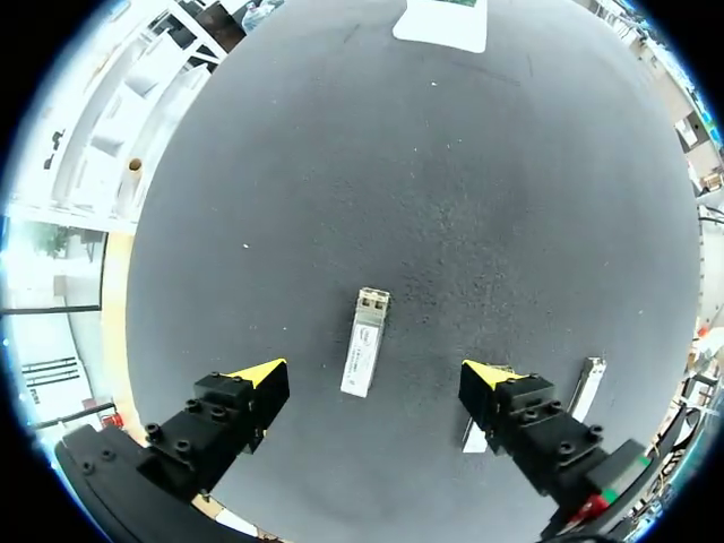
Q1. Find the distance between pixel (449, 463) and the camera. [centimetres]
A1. Roughly 11.0 cm.

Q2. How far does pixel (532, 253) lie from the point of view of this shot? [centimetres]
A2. Maybe 10.9 cm.

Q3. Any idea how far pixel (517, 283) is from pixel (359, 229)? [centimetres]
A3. Best guess: 9.0 cm.

